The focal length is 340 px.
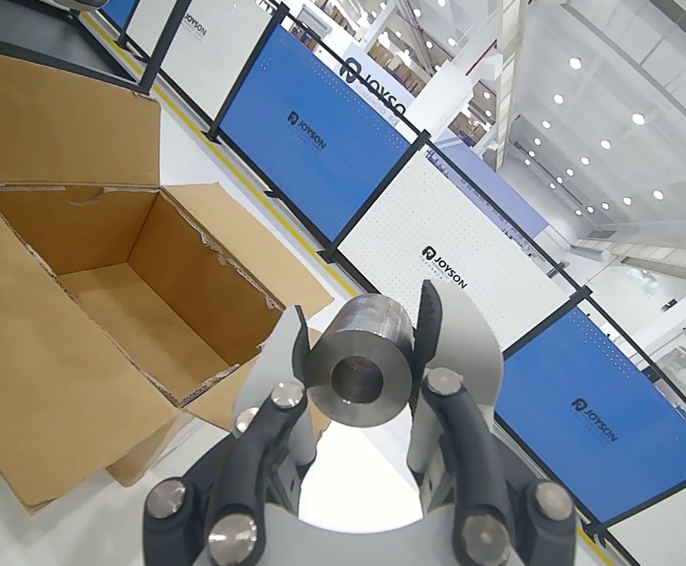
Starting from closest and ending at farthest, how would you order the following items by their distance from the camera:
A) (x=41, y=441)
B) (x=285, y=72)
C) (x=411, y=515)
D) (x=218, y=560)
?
1. (x=218, y=560)
2. (x=41, y=441)
3. (x=411, y=515)
4. (x=285, y=72)

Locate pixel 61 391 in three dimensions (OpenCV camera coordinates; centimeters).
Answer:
(-19.8, 7.8, 25.1)

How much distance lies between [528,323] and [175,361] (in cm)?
232.6

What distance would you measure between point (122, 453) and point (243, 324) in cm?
29.6

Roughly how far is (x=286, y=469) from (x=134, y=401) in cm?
24.6

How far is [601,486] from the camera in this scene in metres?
2.18

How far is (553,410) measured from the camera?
7.414 ft

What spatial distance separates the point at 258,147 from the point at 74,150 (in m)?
2.77

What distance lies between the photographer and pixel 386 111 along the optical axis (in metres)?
2.55

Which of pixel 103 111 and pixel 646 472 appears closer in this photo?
pixel 103 111

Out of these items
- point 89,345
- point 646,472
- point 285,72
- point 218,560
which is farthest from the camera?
point 285,72

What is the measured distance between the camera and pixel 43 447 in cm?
21.9

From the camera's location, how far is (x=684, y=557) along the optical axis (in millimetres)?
1972

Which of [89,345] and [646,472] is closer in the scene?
[89,345]

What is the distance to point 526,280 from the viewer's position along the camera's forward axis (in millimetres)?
2221

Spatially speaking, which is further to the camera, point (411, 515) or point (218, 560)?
point (411, 515)

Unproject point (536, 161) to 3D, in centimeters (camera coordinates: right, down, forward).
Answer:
(461.8, -287.8, 772.8)

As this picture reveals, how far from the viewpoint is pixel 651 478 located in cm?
202.4

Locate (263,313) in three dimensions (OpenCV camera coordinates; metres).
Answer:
(-0.117, 0.051, 0.520)

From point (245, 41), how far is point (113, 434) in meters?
3.33

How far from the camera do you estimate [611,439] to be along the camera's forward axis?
2114mm

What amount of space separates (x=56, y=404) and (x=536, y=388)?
2674 mm

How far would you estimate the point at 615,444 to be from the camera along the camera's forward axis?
2104mm
